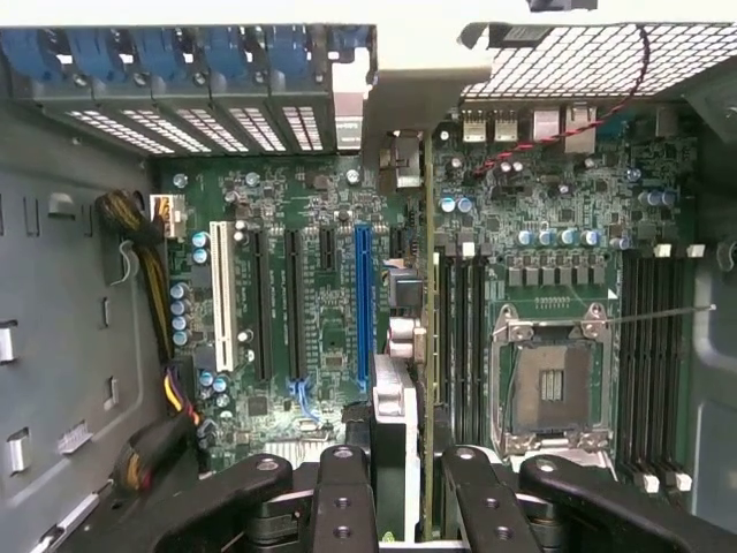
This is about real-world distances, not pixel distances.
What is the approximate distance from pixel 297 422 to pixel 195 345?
0.254 ft

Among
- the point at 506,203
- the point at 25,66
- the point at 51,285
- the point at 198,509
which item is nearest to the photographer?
the point at 198,509

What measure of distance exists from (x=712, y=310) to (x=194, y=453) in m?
0.32

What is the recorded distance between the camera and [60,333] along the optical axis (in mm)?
179

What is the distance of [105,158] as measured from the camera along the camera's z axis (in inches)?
8.40

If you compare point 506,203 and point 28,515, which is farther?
point 506,203

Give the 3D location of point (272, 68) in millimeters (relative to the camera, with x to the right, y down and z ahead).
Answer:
(-32, -72, 153)

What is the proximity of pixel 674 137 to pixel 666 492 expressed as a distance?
218 mm

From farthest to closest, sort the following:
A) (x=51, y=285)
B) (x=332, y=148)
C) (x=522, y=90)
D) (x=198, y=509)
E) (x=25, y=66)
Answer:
(x=332, y=148) → (x=522, y=90) → (x=51, y=285) → (x=25, y=66) → (x=198, y=509)

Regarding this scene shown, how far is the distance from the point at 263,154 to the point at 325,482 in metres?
0.21

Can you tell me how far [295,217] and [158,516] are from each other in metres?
0.20

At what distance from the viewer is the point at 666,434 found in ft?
0.94

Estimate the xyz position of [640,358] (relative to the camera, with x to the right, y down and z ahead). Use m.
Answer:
(0.169, 0.047, 0.278)

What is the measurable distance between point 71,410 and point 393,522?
0.14m

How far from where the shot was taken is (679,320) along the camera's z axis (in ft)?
0.92

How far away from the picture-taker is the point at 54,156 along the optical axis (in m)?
0.18

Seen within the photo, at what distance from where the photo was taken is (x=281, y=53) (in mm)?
145

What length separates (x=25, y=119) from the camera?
16.1 cm

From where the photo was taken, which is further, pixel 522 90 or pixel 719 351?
pixel 719 351

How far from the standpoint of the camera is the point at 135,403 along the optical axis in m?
0.24

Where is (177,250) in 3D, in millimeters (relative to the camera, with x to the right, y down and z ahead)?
(-112, -19, 266)

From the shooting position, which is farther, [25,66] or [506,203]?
[506,203]

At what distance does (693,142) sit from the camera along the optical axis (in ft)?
0.89
